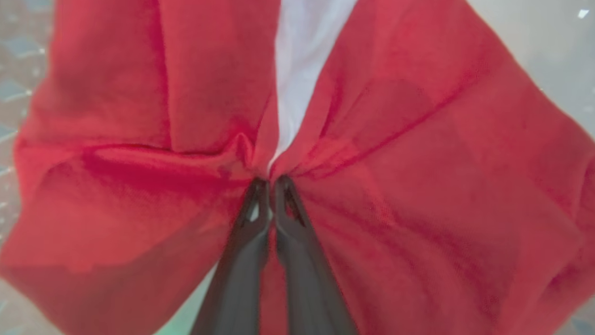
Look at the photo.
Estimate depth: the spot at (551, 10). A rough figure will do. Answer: Approx. 10 centimeters.
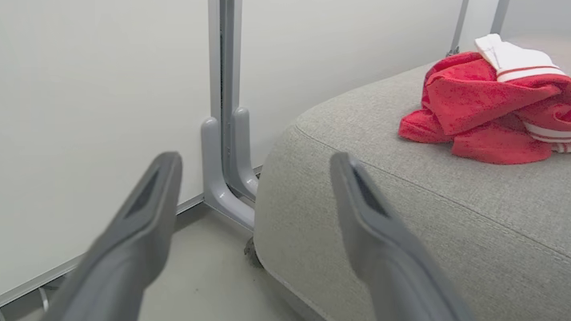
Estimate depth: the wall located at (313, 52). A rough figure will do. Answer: Approx. 90 centimeters.
